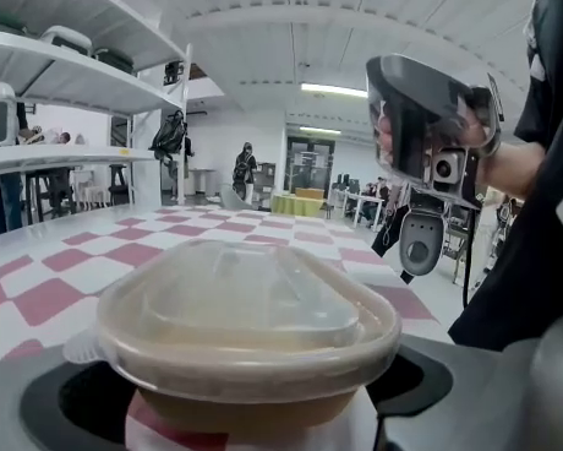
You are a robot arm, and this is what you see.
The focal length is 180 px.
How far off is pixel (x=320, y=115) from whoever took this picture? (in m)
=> 5.25
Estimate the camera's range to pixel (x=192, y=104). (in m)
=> 4.23
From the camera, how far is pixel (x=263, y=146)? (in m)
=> 4.96
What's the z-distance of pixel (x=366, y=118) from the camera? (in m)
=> 4.88
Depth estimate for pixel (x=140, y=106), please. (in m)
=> 1.11
